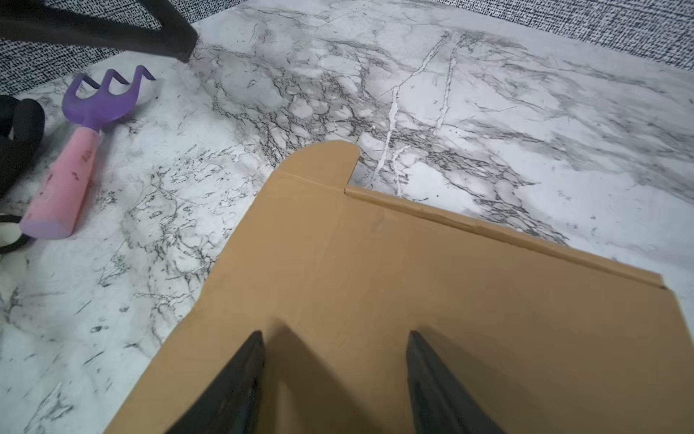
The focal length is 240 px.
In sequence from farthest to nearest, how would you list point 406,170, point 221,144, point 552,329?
1. point 221,144
2. point 406,170
3. point 552,329

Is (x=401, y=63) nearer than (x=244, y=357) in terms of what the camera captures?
No

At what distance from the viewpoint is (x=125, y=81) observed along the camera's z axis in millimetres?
296

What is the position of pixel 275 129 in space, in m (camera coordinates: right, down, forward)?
(-0.062, -0.075, 0.248)

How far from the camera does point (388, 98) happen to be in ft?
0.888

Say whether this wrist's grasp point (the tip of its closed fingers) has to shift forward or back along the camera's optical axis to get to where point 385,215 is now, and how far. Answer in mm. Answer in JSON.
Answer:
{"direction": "forward", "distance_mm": 37}

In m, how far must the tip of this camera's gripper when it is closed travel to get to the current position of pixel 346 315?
0.013

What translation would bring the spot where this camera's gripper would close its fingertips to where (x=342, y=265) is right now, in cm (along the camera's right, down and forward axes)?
(0.3, -2.5, 2.1)

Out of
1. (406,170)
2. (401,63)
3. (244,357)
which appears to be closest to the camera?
(244,357)

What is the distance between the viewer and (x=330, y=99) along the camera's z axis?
0.894 feet

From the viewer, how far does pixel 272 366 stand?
0.094m

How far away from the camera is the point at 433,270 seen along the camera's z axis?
11.3 centimetres

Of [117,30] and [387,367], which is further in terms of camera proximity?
[117,30]

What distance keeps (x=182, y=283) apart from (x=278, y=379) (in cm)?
11.4

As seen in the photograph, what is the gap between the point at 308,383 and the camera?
3.54 inches

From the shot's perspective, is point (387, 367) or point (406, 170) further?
point (406, 170)

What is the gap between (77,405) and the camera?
0.133 meters

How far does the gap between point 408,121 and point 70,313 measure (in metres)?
0.301

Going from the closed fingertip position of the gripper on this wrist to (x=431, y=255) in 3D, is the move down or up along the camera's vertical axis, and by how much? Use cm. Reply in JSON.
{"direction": "up", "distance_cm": 2.9}

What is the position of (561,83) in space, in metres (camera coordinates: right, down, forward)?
(0.256, -0.132, 0.277)

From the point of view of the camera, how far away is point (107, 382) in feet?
0.451

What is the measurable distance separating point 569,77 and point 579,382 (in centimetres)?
33.2

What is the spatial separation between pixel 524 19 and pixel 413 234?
1.507 feet

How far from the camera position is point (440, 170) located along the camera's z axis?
21.4cm

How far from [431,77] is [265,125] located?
7.96 inches

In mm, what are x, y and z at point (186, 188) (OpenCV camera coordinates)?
(-130, -15, 210)

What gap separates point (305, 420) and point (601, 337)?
12.0cm
